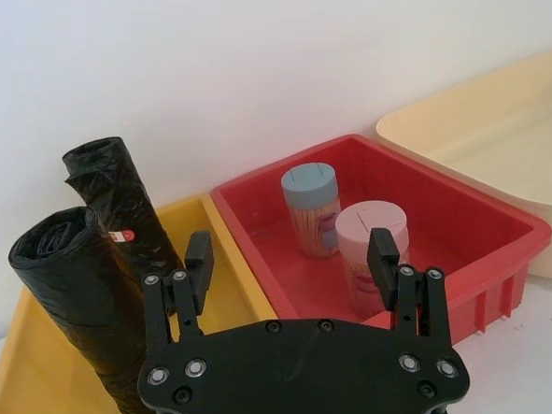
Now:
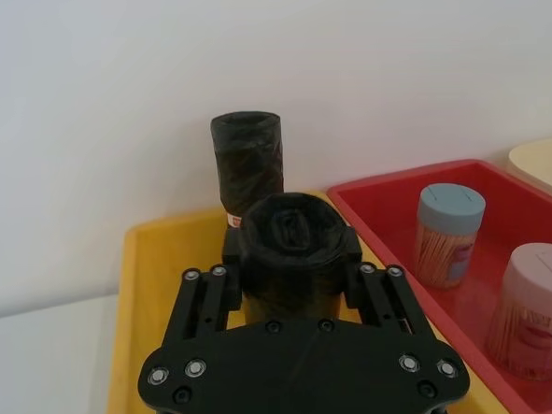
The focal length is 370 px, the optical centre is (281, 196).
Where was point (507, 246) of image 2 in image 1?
hidden
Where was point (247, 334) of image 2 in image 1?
on the gripper
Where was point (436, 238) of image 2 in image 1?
[301, 215]
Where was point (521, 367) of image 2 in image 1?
[369, 312]
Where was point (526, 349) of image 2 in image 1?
[365, 295]
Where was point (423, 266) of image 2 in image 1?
[302, 241]
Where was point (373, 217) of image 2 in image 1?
[264, 206]
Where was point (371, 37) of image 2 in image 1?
[216, 49]
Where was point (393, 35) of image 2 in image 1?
[237, 43]
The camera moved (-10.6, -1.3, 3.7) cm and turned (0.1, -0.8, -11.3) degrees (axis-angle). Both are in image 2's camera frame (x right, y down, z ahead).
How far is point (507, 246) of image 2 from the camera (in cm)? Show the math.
Match in image 1: hidden, so can't triangulate
Depth ≈ 35.2 cm
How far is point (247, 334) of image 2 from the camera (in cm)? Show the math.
Match in image 1: it moves with the camera, so can't triangulate
Depth ≈ 11.5 cm
